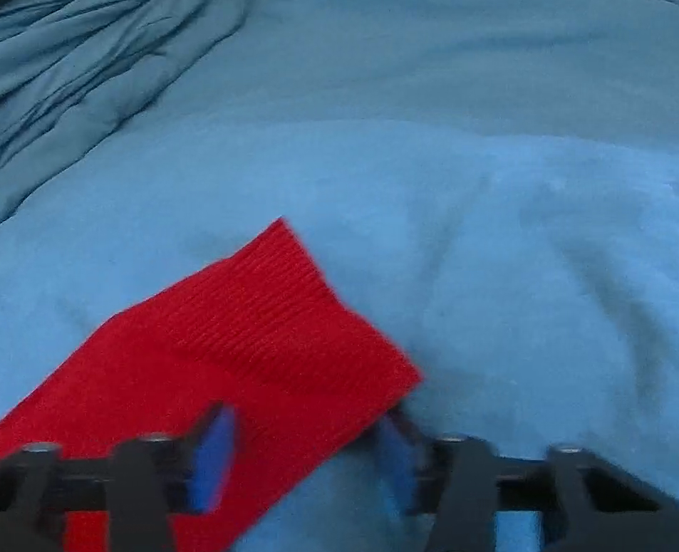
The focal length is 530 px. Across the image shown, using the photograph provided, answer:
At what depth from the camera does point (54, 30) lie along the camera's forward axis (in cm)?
27.6

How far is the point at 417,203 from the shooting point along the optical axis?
6.10 inches

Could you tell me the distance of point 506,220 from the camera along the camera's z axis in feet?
0.46

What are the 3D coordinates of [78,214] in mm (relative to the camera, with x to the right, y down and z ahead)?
(-128, -32, 236)

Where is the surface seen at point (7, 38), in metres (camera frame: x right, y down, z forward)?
(-0.205, -0.155, 0.260)

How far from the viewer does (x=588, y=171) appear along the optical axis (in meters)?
0.14

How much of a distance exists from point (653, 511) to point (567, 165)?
0.10m

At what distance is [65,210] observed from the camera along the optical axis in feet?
0.80

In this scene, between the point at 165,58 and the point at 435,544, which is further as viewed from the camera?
the point at 165,58

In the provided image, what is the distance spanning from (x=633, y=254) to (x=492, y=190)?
4.5 centimetres

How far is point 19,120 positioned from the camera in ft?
0.90

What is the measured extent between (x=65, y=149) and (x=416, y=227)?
0.23 meters

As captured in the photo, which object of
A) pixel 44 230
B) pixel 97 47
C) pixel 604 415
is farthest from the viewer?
pixel 97 47

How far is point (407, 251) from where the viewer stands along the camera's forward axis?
146mm

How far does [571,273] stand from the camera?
0.398ft

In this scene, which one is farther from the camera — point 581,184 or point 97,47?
point 97,47

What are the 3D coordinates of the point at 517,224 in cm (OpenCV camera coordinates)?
(4.8, -1.4, 13.6)

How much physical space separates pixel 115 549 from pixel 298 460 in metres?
0.06

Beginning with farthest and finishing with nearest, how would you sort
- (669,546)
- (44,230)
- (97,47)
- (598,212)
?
1. (97,47)
2. (44,230)
3. (598,212)
4. (669,546)

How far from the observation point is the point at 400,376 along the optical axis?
123 mm

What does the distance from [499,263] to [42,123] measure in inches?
11.49
